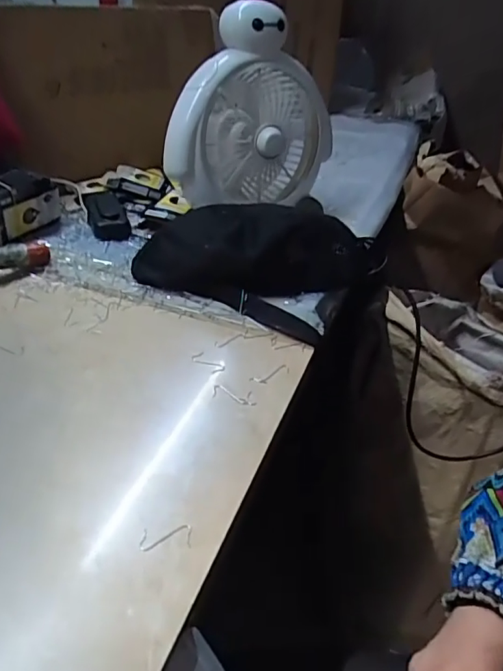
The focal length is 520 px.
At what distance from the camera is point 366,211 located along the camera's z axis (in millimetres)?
842

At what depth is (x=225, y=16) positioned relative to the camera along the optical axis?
1.976 ft

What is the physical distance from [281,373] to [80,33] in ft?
1.837

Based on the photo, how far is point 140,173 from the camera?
2.686 ft

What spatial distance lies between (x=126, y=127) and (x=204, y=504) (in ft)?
2.626

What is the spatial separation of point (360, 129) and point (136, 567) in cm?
113.5

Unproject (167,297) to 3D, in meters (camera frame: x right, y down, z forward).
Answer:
(-0.097, -0.044, 0.597)

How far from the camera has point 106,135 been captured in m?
0.981

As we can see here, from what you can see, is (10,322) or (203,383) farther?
(10,322)

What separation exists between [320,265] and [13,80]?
56.9cm

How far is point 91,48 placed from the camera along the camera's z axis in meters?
0.756

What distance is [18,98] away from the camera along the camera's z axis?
83.5 centimetres

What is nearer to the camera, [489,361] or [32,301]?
[32,301]

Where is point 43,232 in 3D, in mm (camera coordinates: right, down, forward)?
(-282, -139, 701)

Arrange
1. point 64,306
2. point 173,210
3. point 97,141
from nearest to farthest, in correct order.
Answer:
point 64,306, point 173,210, point 97,141

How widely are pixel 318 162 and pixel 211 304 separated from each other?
13.21 inches

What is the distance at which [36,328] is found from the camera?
0.537 m

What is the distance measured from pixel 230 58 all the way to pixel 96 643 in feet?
2.053

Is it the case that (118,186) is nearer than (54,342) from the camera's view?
No

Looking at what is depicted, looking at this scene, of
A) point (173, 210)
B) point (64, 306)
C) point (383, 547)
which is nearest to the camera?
point (64, 306)

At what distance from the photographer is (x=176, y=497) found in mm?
381

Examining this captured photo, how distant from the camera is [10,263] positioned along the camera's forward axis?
597mm

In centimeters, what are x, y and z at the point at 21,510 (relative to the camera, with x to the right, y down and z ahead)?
(-16.1, 12.3, 36.3)
